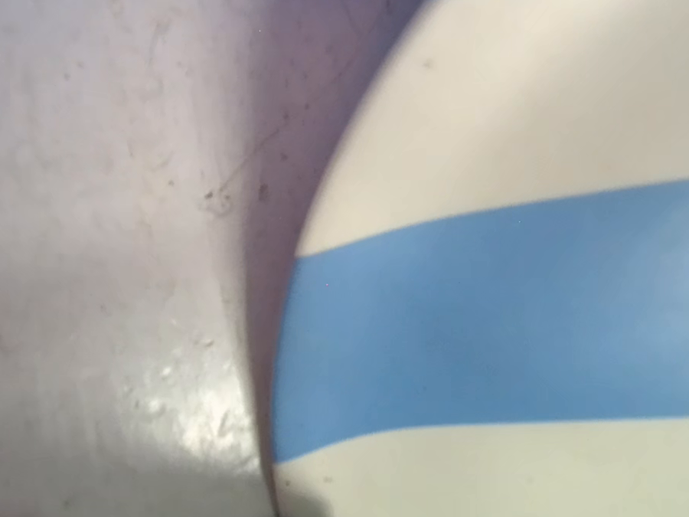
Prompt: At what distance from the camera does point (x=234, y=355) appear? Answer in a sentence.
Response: As far as I can tell, point (x=234, y=355) is 8.7 cm from the camera.

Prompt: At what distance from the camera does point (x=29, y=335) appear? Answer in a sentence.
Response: As far as I can tell, point (x=29, y=335) is 6.7 cm from the camera.

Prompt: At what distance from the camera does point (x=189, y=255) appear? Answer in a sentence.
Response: As far as I can tell, point (x=189, y=255) is 8.1 cm from the camera.

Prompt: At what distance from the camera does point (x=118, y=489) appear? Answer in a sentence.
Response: As far as I can tell, point (x=118, y=489) is 7.6 cm from the camera.

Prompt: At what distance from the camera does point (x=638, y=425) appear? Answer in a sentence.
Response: As far as I can tell, point (x=638, y=425) is 8.5 cm from the camera.

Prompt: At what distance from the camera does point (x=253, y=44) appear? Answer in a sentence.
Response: As far as I can tell, point (x=253, y=44) is 8.4 cm from the camera.

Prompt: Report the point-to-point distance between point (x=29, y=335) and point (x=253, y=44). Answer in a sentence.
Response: The distance separating point (x=29, y=335) and point (x=253, y=44) is roughly 5.4 cm.

